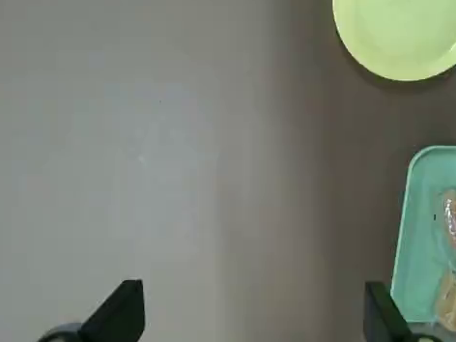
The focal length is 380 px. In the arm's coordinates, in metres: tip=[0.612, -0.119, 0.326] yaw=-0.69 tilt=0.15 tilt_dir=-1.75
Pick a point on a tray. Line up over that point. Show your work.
Tray: at (418, 218)
Where the gripper would land: (254, 139)
Gap right in the picture ~ 0.223 m
Gap up in the picture ~ -0.116 m
Picture right, in the arm's axes = (cos(yaw), sin(yaw)) = (cos(-0.69), sin(-0.69)) = (0.771, -0.637)
Picture up, in the arm's axes = (-sin(yaw), cos(yaw)) = (0.637, 0.771)
Move = gap right * picture right + gap up * picture up = 0.223 * (0.771, -0.637) + (-0.116) * (0.637, 0.771) = (0.098, -0.231) m
New position = tip + move = (0.612, -0.119) + (0.098, -0.231) = (0.710, -0.350) m
Length of the move = sqrt(0.098**2 + (-0.231)**2) = 0.251 m
Lined up already (within 0.02 m)? 0.251 >= 0.02, so no
